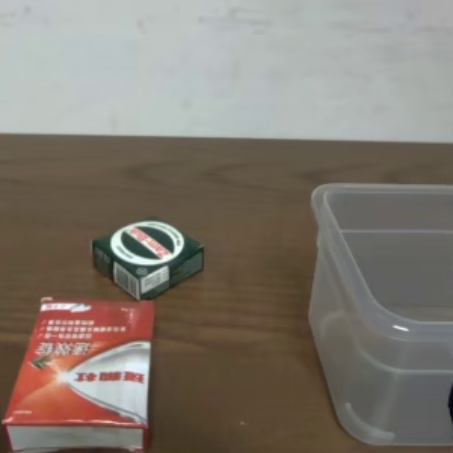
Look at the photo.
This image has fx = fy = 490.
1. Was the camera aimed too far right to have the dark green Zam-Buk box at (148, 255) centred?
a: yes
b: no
a
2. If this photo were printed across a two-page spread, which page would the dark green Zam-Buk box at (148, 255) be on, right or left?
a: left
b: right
a
